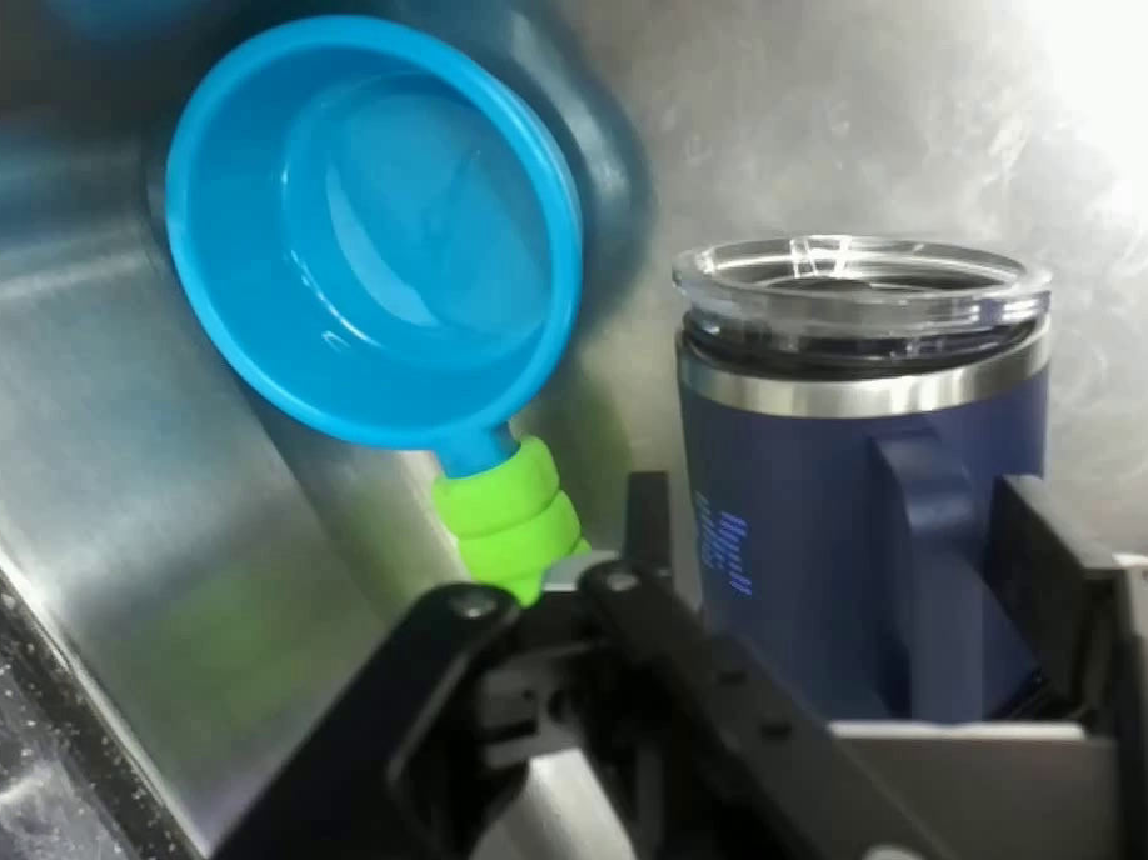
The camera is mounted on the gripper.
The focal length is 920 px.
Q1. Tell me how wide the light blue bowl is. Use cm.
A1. roughly 11.9 centimeters

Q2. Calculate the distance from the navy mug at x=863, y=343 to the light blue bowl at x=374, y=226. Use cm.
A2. roughly 18.5 centimeters

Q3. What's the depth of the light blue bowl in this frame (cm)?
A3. roughly 29.5 centimeters

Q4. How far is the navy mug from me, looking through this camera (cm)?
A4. roughly 17.3 centimeters

